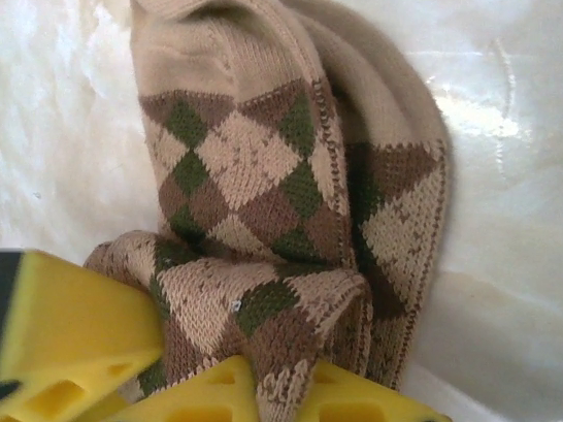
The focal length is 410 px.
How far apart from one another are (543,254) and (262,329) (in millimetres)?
57

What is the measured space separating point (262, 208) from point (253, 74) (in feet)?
0.104

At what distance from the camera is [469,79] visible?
3.30 inches

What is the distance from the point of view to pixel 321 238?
0.090 meters

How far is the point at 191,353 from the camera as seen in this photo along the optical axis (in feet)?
0.301

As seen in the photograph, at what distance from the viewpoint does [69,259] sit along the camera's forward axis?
0.194m

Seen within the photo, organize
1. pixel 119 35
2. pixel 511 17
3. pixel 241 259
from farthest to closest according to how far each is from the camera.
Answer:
1. pixel 119 35
2. pixel 241 259
3. pixel 511 17

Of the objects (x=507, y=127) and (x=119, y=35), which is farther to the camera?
(x=119, y=35)

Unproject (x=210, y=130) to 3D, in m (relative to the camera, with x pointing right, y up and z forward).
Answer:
(-0.019, 0.022, 0.110)

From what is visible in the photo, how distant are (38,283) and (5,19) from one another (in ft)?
0.546

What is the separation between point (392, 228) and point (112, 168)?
0.386 feet

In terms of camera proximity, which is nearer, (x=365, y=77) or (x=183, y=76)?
(x=365, y=77)

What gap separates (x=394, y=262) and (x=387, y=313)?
1.2 cm

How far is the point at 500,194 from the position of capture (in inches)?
3.30

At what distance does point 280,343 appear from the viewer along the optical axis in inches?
2.75

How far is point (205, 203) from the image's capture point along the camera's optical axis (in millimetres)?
112

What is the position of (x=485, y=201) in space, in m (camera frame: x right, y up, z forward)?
(0.042, 0.002, 0.086)

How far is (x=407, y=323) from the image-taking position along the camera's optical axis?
0.092 metres

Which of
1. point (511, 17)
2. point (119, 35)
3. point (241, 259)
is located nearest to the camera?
point (511, 17)

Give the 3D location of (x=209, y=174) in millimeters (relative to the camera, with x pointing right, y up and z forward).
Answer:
(-20, 10, 111)

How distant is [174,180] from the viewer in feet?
0.400

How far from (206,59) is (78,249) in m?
0.125
